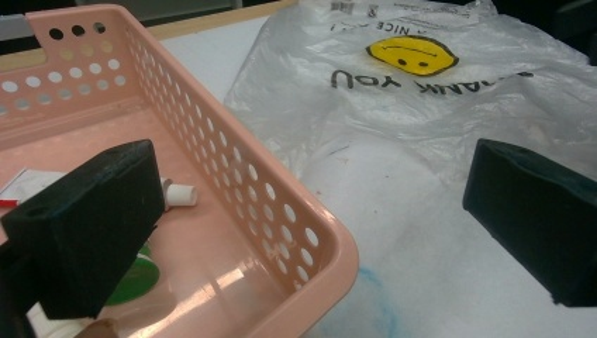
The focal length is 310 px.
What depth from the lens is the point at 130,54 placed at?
0.881 ft

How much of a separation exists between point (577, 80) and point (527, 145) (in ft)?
0.544

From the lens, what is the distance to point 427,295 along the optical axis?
18.3 centimetres

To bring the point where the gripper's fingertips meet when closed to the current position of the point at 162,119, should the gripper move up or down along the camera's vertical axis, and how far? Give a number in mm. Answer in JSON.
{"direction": "up", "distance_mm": 39}

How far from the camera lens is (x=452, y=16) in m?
0.507

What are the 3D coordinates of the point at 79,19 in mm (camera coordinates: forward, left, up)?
(239, 173, 119)

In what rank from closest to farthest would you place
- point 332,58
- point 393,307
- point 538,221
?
1. point 538,221
2. point 393,307
3. point 332,58

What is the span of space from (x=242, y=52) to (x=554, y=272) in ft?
1.260

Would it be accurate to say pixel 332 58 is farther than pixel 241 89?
Yes

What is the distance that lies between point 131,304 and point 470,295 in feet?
0.647

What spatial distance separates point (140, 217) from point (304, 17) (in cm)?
46.1

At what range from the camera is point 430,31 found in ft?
1.503

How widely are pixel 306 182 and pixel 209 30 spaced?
0.308 m

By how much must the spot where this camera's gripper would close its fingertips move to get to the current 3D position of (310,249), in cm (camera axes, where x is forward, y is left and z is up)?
(2.5, 0.0, -4.0)

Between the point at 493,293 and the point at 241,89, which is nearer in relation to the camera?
the point at 493,293

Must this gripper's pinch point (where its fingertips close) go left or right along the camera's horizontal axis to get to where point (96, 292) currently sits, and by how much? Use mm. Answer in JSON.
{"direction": "left", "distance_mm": 44}

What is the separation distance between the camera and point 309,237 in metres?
0.130

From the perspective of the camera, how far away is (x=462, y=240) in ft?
0.692

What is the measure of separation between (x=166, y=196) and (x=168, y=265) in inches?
1.74

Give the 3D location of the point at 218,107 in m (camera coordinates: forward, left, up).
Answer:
(0.162, 0.042, 0.033)

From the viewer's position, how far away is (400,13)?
1.640 feet

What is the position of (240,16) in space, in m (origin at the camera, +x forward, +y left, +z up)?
(0.486, 0.094, 0.245)

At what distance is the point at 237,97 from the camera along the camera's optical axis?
1.025 ft

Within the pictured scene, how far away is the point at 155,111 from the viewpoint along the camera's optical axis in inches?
10.94

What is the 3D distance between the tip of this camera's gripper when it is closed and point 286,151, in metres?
0.156

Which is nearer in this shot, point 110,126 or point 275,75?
point 110,126

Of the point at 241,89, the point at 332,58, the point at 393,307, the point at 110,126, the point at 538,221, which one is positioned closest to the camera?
the point at 538,221
